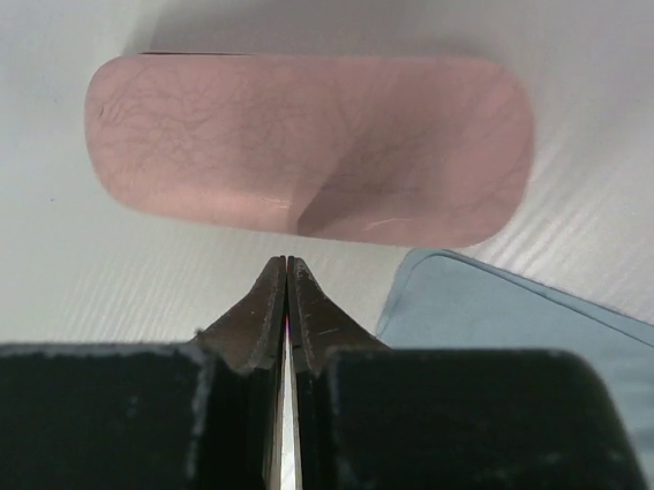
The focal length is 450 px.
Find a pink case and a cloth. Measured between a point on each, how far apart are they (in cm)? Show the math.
Pink case: pixel (307, 151), depth ~ 14.7 cm
Cloth: pixel (517, 311), depth ~ 17.7 cm
Difference in the image plane ~ 10.2 cm
Depth difference = 17.7 - 14.7 = 3.0 cm
Straight-line distance = sqrt(difference in the image plane**2 + depth difference**2) = sqrt(10.2**2 + 3.0**2) = 10.6 cm
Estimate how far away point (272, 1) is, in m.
0.174
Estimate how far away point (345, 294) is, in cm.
19.8
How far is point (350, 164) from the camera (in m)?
0.144
